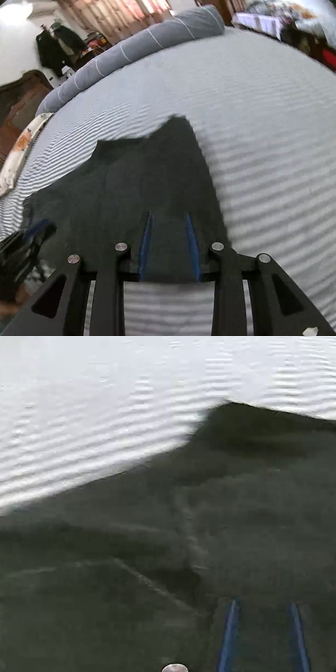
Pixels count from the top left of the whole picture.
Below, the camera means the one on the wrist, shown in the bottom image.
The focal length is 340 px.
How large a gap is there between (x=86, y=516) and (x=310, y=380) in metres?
0.29

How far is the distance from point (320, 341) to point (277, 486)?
1.121 feet

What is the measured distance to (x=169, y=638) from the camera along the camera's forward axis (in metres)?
0.17

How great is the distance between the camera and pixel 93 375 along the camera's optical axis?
0.41 m

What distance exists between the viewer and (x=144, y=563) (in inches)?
8.28

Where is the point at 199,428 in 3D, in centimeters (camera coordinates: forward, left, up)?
(28.2, -2.5, 6.4)

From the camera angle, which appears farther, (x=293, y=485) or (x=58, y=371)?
(x=58, y=371)

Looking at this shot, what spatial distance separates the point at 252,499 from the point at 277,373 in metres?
0.21

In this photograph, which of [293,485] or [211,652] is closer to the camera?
[211,652]

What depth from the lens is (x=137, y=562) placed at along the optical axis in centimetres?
21.1

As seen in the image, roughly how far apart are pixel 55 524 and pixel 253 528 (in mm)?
142

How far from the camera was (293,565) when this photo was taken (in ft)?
0.64

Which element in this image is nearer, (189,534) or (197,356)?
(189,534)

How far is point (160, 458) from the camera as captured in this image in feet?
0.89

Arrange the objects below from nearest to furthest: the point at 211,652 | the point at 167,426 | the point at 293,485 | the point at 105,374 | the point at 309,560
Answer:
the point at 211,652
the point at 309,560
the point at 293,485
the point at 167,426
the point at 105,374

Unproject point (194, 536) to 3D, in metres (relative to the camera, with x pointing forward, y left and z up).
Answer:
(0.219, -0.017, -0.021)

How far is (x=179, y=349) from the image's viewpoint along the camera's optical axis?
437mm

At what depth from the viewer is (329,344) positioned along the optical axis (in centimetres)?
42.7

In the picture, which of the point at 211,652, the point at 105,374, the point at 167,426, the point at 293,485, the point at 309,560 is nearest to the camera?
the point at 211,652

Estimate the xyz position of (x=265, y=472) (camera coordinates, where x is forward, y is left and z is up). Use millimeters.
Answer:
(246, -73, 24)

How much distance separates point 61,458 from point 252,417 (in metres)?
0.17

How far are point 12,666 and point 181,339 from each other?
18.08 inches

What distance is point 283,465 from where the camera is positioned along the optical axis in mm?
248
